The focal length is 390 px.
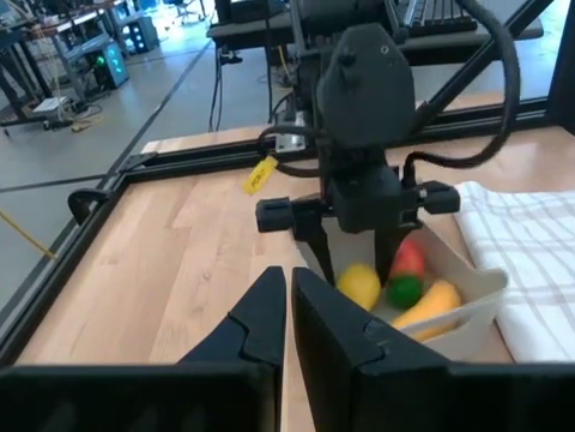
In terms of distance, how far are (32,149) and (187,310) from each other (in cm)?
383.6

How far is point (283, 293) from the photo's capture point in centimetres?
8.7

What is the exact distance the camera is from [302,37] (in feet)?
1.03

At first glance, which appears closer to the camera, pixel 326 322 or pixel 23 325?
pixel 326 322

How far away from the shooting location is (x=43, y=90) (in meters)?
4.13

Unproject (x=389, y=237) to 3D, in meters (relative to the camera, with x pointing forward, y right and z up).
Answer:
(0.369, 0.094, -0.020)

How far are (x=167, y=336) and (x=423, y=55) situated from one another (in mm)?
817

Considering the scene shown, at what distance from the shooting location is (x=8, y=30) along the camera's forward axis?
3351 millimetres

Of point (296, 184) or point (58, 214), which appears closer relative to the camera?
point (296, 184)

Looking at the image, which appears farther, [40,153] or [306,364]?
[40,153]

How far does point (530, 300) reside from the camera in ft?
1.15

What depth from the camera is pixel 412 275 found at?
0.38 m

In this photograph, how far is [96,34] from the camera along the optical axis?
4.71 m

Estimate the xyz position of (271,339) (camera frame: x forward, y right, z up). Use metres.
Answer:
(0.066, -0.003, -0.021)

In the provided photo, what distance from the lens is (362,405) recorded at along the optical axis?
2.33 inches

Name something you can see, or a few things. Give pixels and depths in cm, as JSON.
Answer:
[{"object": "tupperware", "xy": [482, 294], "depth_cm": 33.9}]

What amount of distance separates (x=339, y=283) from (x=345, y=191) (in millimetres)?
113

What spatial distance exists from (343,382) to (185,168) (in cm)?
65.6
